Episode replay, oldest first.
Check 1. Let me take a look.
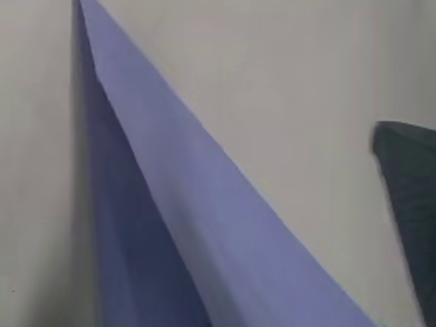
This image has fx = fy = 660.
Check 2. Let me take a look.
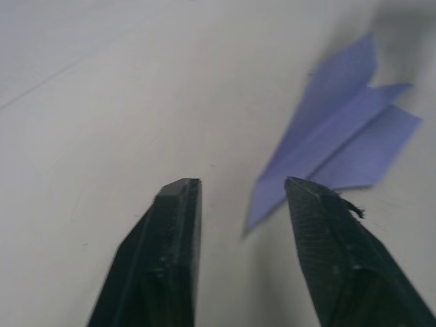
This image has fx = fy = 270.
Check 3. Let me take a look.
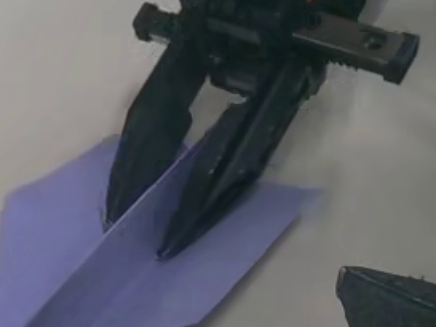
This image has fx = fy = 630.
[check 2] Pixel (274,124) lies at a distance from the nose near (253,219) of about 7 cm.
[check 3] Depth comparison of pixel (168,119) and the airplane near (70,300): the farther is pixel (168,119).
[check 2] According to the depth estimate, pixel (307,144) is 16 cm from the camera.
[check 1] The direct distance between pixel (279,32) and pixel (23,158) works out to 9 cm.
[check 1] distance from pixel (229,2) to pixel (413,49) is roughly 8 cm
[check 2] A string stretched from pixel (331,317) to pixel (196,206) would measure 4 cm.
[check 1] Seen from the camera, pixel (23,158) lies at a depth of 12 cm.
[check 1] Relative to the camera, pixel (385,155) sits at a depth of 11 cm.
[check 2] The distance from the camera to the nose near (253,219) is 13 cm.
